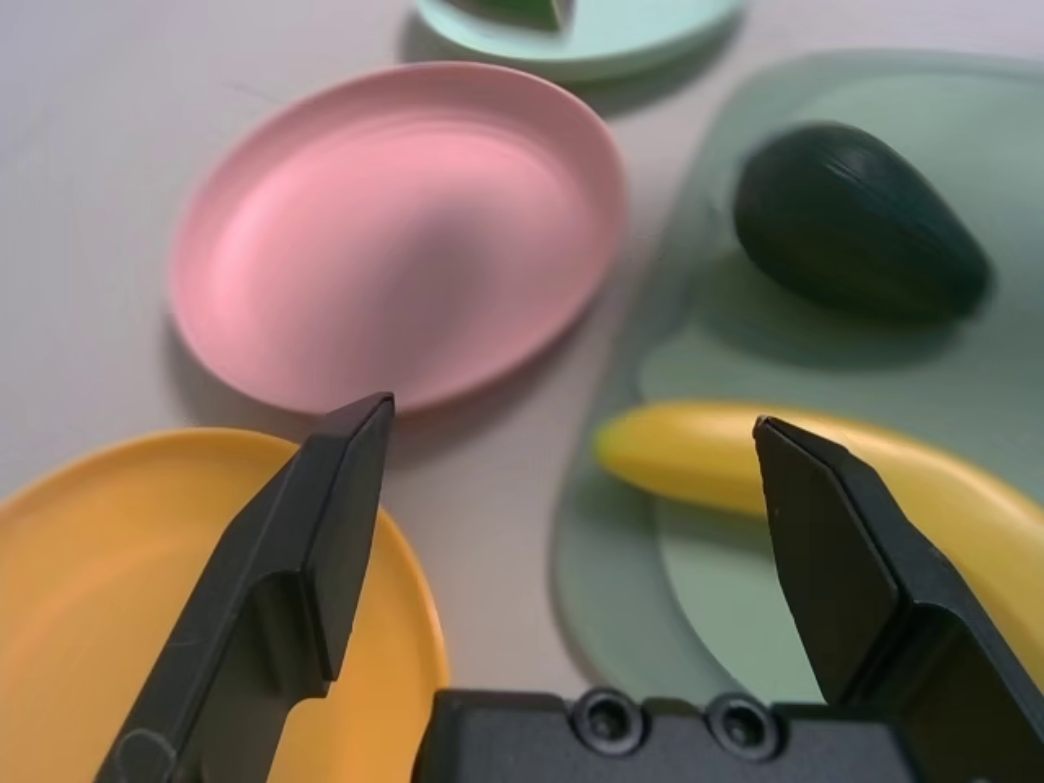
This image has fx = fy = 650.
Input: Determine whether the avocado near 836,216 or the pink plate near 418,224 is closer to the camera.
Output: the avocado
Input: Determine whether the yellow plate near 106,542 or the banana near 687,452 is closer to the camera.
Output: the banana
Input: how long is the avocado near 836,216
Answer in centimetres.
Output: 8.6 centimetres
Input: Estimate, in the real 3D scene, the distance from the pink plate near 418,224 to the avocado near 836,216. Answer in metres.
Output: 0.168 metres
